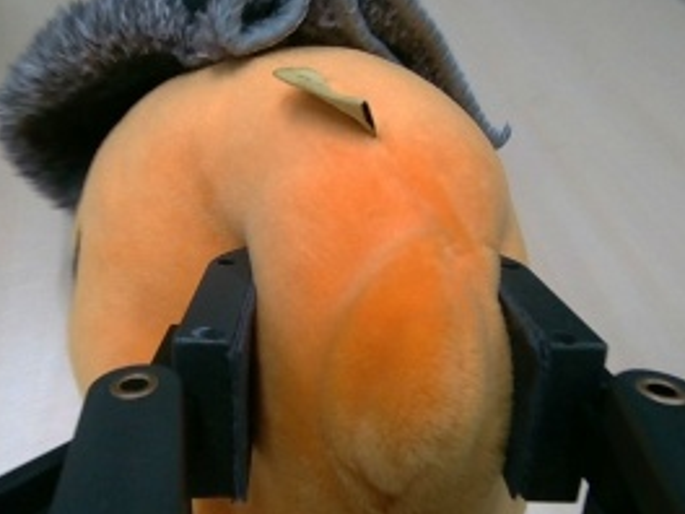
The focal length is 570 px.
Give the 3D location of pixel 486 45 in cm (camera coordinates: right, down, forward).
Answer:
(9.9, -14.6, 39.3)

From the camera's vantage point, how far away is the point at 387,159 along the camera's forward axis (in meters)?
0.085

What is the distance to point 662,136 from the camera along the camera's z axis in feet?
1.197

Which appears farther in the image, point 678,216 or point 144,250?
point 678,216

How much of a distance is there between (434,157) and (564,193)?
24.1 cm

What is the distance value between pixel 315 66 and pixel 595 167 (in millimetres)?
275

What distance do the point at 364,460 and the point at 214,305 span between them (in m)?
0.029

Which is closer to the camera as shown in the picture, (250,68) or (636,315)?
(250,68)

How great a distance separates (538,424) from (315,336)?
0.102 feet

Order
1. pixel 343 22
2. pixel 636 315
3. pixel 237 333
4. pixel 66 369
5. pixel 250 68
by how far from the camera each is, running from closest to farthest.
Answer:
pixel 237 333 → pixel 250 68 → pixel 343 22 → pixel 66 369 → pixel 636 315

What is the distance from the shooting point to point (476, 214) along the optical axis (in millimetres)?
88

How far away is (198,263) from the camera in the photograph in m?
0.101

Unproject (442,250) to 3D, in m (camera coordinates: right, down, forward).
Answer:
(0.014, -0.001, 0.080)

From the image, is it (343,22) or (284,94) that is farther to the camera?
(343,22)

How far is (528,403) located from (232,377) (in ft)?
0.126

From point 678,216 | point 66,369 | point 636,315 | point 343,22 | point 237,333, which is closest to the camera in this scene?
point 237,333

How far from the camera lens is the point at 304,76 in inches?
3.44

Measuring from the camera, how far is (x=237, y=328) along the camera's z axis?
0.242 ft

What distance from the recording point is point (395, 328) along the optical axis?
7.3cm

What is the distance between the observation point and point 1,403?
17.2cm

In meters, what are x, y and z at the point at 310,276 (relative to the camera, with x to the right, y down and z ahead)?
(-0.005, 0.003, 0.079)

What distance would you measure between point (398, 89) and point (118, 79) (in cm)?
9.2

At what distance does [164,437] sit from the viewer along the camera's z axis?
5.8cm
